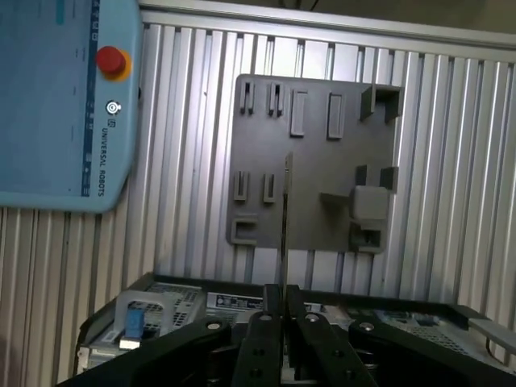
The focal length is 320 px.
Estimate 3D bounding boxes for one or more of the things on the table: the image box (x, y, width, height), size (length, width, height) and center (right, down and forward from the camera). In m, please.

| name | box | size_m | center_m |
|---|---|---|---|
| gray plastic board | [227, 75, 175, 177] | [0.215, 0.202, 0.147] | [0.069, -0.036, 0.339] |

